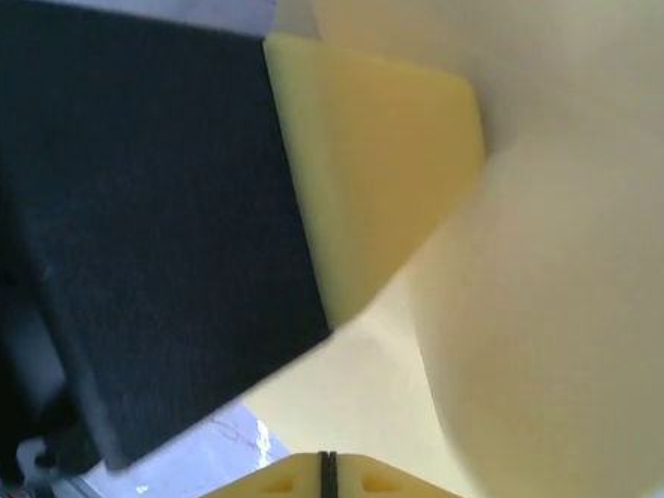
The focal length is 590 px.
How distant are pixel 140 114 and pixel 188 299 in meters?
0.021

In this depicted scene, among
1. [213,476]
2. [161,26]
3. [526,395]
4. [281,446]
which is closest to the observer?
[161,26]

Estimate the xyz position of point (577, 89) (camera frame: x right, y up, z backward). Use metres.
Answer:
(0.034, 0.022, -0.083)

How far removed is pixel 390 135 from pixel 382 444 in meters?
0.082

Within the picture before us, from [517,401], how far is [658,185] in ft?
0.148

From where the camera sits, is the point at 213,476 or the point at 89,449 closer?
the point at 89,449

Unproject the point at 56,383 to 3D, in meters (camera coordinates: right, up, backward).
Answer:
(-0.037, -0.018, -0.077)

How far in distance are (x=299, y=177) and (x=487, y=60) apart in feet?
0.137

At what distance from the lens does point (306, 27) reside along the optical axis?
0.365ft

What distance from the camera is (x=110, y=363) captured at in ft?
0.221

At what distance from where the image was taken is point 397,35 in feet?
0.326

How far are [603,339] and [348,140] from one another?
5.4cm

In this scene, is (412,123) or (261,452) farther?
(261,452)

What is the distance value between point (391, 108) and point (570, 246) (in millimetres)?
38

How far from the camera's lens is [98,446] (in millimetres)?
72

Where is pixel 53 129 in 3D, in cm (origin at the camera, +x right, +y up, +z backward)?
(-2.9, 1.2, -6.1)

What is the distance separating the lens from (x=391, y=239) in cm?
7.5

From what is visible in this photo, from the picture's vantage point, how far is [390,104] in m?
0.074

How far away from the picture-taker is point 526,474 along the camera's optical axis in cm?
10.9

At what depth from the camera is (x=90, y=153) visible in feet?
0.204

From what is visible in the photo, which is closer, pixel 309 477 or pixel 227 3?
pixel 309 477

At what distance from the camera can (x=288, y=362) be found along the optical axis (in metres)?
0.072

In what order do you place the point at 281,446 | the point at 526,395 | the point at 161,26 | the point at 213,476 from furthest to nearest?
the point at 213,476, the point at 281,446, the point at 526,395, the point at 161,26
